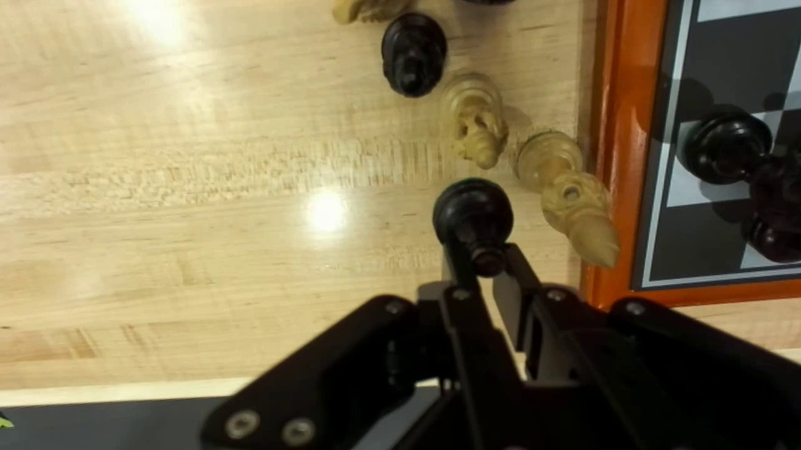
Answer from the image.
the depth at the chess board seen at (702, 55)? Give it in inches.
7.0
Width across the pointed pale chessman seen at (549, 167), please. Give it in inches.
1.0
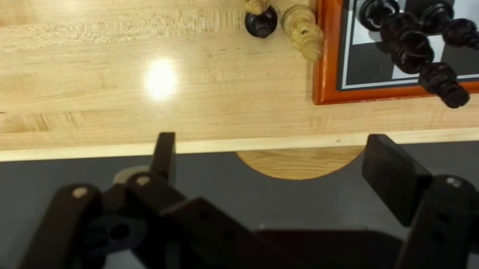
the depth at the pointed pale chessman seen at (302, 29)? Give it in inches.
11.2
